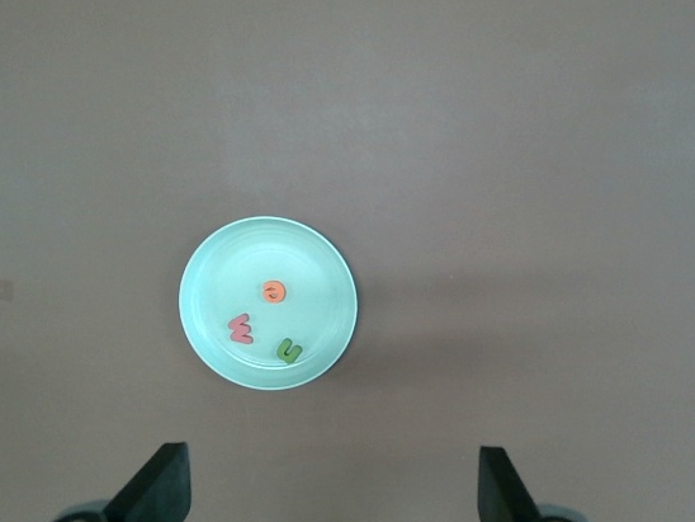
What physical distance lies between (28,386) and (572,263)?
66.2cm

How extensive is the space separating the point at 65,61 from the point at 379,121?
349mm

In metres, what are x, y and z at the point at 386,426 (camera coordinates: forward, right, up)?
(0.582, 0.047, -0.199)

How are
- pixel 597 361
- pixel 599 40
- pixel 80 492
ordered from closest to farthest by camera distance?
1. pixel 599 40
2. pixel 597 361
3. pixel 80 492

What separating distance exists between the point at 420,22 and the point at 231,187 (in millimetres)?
273

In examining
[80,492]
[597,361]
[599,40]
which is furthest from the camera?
[80,492]

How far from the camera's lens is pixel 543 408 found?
56.9 cm

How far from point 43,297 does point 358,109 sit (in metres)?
0.425

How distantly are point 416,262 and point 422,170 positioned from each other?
103 mm

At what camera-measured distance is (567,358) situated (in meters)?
0.561

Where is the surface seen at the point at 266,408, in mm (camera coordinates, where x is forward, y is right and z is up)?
(589, -96, -177)

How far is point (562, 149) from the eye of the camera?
53.6cm

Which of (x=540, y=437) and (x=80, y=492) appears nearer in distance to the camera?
(x=540, y=437)

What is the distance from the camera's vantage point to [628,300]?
549mm

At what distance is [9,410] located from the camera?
1.992ft

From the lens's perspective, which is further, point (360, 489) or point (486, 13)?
point (360, 489)

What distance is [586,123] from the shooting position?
532mm

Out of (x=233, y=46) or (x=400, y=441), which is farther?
(x=400, y=441)

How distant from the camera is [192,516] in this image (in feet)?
2.007

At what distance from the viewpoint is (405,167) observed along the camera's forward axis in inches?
21.57

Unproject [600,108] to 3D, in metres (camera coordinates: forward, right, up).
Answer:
(0.529, 0.278, 0.167)

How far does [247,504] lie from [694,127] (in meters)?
0.684

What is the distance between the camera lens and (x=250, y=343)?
0.577 metres
